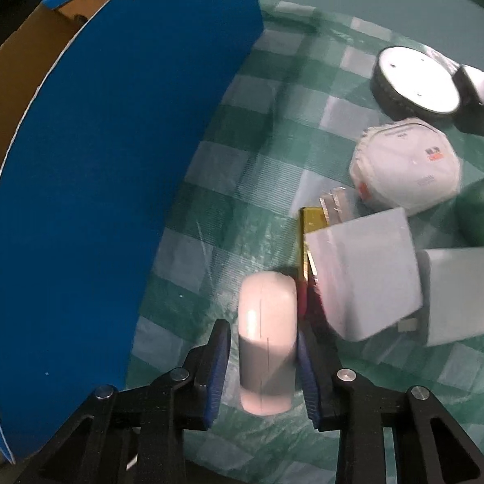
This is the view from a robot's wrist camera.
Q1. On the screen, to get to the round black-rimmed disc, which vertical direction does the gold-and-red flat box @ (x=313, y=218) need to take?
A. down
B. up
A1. B

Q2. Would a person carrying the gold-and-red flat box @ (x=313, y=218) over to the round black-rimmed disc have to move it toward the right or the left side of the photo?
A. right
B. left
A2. A

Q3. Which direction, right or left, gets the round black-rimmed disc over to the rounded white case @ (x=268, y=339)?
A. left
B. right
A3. A

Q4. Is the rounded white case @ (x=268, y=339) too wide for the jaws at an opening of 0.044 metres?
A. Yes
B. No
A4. B

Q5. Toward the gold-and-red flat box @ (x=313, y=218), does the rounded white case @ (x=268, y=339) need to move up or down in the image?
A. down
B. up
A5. B

